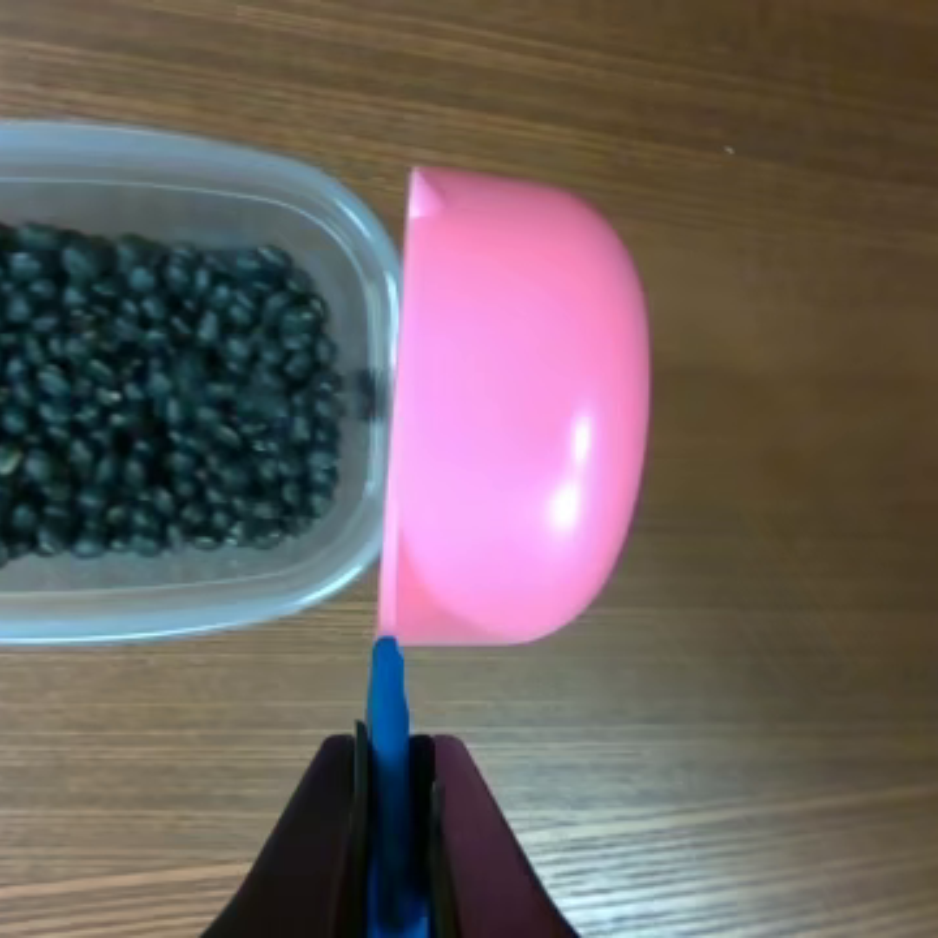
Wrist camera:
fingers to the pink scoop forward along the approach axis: 2.0 centimetres
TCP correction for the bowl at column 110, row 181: 7.0 centimetres left, 4.9 centimetres up
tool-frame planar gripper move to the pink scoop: 1.0 centimetres right, 4.3 centimetres up
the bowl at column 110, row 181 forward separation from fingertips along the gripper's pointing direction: 14.4 centimetres
